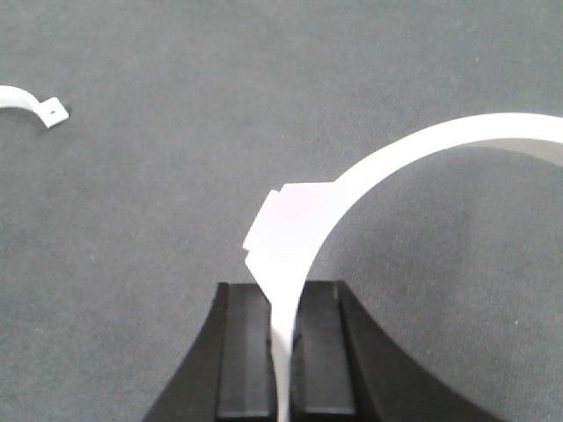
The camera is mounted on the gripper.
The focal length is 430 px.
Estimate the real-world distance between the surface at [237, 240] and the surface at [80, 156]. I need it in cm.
Roughly 21.6 cm.

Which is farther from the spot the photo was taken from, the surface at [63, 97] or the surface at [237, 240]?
The surface at [63, 97].

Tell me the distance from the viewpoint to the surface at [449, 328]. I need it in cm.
Roughly 33.6 cm.

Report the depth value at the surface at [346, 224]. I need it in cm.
Roughly 39.4 cm.

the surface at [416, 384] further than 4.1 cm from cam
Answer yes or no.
Yes.

